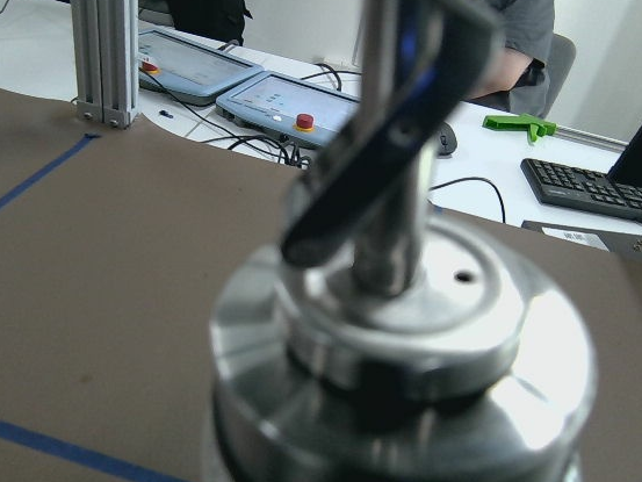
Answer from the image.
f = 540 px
From the lens, the metal post at pixel [102, 35] is about 562 mm away.
The difference in camera distance, the spot at [207, 360] minus the spot at [519, 395], is 257 mm.
Depth-wise, of the spot at [58, 309] and the spot at [49, 13], the nearer is the spot at [58, 309].
Measured from the camera, the spot at [552, 66] is 1491 mm away.
The z-distance from the camera to the spot at [233, 265] is 475 mm.
Along the camera's viewing axis, the spot at [353, 326] is 128 mm out.
